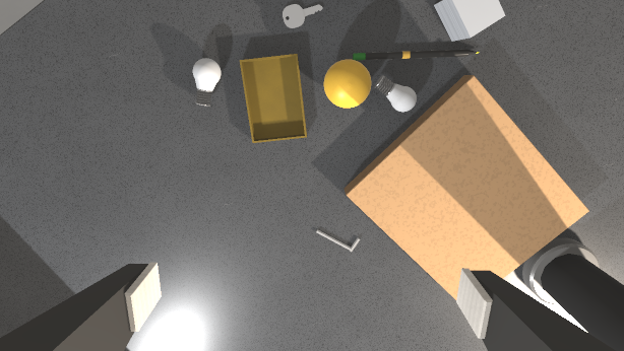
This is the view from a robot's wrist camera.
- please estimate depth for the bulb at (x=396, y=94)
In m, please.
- approximately 0.398m
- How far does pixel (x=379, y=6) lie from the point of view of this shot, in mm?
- approximately 395mm
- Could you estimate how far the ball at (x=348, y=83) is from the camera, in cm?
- approximately 36.8cm
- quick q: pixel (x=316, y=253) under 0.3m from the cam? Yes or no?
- no
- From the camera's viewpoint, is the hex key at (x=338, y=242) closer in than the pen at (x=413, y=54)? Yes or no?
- no
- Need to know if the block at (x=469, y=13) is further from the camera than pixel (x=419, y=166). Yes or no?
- no
